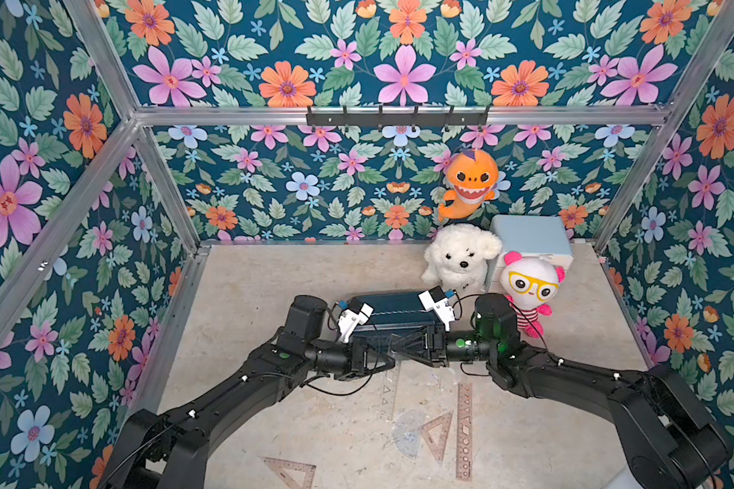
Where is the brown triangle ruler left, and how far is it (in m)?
(279, 466), 0.840 m
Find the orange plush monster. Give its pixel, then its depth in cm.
(473, 175), 98.7 cm
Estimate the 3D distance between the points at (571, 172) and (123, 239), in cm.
109.9
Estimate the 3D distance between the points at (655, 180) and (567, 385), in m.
0.725
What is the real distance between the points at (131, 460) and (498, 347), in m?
0.536
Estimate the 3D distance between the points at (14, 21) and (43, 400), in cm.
61.7
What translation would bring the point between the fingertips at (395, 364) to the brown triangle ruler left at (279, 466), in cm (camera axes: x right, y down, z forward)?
-22.6, 21.1, 4.8
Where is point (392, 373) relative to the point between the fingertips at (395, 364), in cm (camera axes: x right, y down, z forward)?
-0.5, 1.6, 0.0
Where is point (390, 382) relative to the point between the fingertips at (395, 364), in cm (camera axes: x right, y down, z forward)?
-0.9, 3.2, -1.2
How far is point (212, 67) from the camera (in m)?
0.884
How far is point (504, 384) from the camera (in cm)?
68.9
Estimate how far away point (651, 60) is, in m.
0.874
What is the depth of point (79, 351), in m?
0.831
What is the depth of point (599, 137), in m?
1.014
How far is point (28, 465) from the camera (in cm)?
70.2
